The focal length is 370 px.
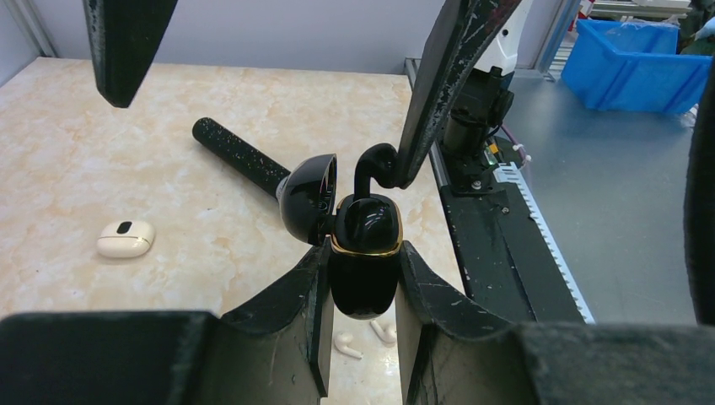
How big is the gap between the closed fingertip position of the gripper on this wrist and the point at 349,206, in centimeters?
3.7

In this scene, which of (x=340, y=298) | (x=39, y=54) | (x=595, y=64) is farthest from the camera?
(x=39, y=54)

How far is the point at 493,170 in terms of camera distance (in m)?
0.537

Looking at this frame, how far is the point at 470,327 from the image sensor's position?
2.65 inches

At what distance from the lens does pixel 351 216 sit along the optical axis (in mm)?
112

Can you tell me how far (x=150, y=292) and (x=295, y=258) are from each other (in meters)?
0.152

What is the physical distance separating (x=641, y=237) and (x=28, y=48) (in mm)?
1084

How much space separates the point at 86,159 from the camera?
502mm

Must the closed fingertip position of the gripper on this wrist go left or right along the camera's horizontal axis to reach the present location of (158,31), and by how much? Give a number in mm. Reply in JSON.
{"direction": "left", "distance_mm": 70}

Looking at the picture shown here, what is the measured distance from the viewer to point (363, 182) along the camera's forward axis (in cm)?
13.2

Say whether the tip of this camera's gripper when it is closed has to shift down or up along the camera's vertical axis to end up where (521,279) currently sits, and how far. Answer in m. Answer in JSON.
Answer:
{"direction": "down", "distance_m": 0.069}

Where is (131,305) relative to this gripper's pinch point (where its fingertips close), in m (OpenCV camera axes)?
(-0.233, 0.085, 0.214)

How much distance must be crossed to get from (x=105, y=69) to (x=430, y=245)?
1.276ft

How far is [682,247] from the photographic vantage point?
47.1 cm

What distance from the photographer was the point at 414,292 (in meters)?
0.091

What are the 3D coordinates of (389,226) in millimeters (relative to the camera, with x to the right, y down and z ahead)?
(8, 7, 112)

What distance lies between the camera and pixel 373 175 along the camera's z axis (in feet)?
0.442

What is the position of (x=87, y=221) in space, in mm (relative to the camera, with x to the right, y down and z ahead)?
(-329, 23, 429)

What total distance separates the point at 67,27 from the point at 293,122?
1.704 feet

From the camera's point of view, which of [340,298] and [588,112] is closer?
[340,298]

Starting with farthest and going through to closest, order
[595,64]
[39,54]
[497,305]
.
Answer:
[39,54] → [595,64] → [497,305]

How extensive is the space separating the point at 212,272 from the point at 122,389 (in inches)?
15.71

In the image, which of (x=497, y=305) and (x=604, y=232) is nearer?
(x=497, y=305)

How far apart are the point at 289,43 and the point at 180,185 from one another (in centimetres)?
41.6

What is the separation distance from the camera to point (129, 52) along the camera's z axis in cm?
11.1

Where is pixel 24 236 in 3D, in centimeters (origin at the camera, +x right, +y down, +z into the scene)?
(-38.4, 3.9, 40.8)
